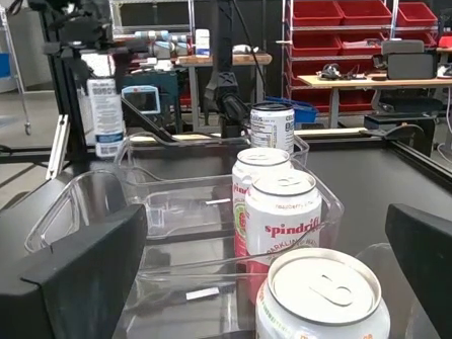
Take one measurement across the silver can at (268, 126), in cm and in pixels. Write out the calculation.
Real span ≈ 5.6 cm
Edge pixels: (251, 126), (293, 128)
Span in the image = √((293 − 251)² + (128 − 126)²) = 42 px
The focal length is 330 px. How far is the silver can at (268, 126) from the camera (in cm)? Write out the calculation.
Depth = focal length × real span ÷ span in the image = 330 × 5.6 ÷ 42 = 44.0 cm
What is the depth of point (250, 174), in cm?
30.5
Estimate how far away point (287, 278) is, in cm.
17.5
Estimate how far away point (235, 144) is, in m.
0.73
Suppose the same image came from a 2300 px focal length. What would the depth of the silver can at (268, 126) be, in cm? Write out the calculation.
Depth = focal length × real span ÷ span in the image = 2300 × 5.6 ÷ 42 = 306.7 cm
